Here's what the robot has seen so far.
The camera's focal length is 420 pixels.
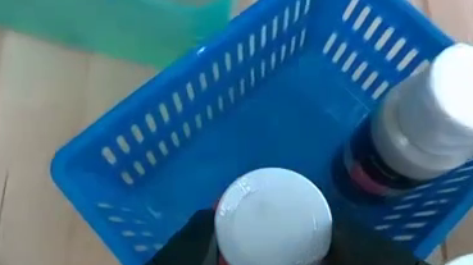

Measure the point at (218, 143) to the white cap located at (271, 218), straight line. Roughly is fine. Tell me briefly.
roughly 12 cm
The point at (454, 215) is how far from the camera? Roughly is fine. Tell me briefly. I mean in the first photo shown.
Depth: 15 cm.
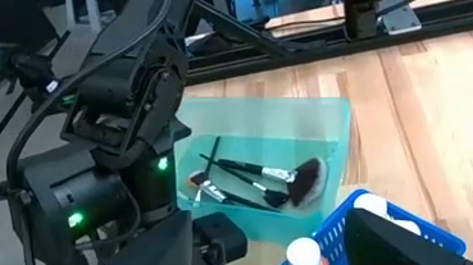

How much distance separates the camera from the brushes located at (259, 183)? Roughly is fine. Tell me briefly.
53 cm or so.
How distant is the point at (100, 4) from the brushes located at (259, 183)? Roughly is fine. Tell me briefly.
~211 cm
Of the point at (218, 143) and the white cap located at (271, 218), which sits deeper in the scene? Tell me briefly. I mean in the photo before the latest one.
The point at (218, 143) is farther.
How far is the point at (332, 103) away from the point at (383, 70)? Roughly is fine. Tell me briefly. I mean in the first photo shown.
Straight line: 3 cm.
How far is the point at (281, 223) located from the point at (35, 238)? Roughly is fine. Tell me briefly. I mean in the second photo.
roughly 23 cm
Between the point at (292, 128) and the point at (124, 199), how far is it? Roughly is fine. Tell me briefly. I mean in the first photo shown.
~9 cm
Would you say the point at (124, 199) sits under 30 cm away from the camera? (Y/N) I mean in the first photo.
Y
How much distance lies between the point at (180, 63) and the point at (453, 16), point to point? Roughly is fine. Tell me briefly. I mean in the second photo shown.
Roughly 54 cm.
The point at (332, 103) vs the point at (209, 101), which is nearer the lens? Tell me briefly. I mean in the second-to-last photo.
The point at (209, 101) is closer.
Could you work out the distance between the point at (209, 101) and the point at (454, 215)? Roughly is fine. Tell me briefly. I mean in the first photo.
11 cm
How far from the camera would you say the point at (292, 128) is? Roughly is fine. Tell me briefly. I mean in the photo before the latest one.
Approximately 21 cm.
